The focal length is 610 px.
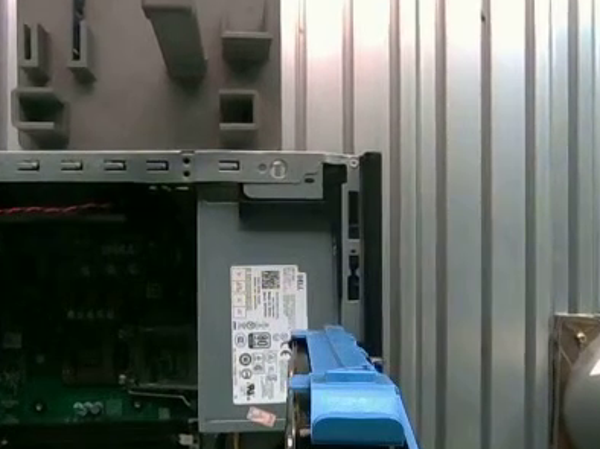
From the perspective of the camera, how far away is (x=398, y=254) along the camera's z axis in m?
0.51

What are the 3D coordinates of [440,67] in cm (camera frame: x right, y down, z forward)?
(12.0, -13.3, 52.5)

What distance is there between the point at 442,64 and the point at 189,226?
0.832 feet

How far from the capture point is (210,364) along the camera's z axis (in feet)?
1.09

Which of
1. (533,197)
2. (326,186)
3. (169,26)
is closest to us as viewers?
(326,186)

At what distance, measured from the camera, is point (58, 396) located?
0.46 metres

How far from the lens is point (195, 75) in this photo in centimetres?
49.7

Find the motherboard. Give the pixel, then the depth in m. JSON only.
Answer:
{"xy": [46, 314], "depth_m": 0.459}

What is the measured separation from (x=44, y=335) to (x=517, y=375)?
1.278ft

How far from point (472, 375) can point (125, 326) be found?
0.29 m

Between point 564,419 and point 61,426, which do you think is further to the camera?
point 564,419

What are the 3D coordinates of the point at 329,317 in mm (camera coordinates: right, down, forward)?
(17, 53, 338)

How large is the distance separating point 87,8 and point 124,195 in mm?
229

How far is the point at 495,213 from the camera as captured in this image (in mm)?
520

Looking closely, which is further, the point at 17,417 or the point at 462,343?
the point at 462,343

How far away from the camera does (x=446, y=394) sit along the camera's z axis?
19.84 inches

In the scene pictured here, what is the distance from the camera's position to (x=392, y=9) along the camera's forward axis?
525 millimetres

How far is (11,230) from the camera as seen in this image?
1.515 feet
